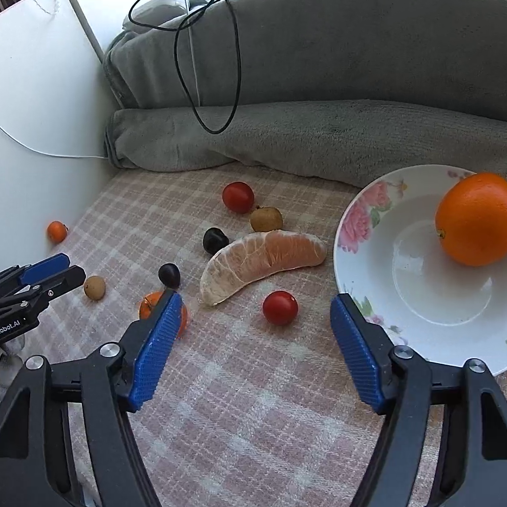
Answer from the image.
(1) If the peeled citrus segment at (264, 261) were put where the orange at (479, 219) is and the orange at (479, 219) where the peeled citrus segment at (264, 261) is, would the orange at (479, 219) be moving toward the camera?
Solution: No.
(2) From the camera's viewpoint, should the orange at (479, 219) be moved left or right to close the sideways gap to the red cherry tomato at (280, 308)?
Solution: Left.
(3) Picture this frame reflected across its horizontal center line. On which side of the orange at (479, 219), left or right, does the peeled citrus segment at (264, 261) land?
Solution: Left.
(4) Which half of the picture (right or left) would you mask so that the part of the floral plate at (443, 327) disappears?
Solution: Right.
